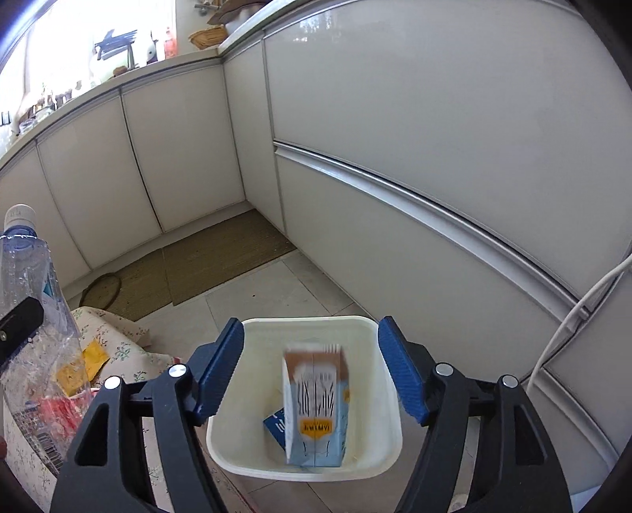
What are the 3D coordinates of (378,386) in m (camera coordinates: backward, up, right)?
(-0.300, -0.175, 0.093)

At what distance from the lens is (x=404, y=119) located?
26.1cm

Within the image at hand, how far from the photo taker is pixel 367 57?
244 mm

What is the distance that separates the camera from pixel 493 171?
0.194 meters

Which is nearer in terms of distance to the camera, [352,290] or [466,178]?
[466,178]

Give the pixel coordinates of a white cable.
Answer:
(561, 328)

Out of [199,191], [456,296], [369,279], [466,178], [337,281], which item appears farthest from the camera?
[199,191]

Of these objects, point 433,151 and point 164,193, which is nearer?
point 433,151

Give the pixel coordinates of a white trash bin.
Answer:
(371, 462)

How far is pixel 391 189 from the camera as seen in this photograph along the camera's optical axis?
0.336 metres

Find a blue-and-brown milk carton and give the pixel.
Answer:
(316, 406)

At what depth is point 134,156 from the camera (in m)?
0.663

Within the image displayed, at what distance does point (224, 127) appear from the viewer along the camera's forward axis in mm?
813

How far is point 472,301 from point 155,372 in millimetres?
493

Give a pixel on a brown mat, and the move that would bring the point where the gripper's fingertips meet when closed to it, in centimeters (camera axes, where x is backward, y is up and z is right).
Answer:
[221, 264], offset (-72.5, 2.4, -33.0)

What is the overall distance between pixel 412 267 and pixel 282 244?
2.025ft

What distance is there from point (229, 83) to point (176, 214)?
0.570 metres

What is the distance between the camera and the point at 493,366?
271 millimetres

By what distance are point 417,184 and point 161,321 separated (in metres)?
0.787

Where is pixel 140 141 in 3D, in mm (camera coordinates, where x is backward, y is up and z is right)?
(-648, 437, -625)

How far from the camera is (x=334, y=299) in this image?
70.8cm
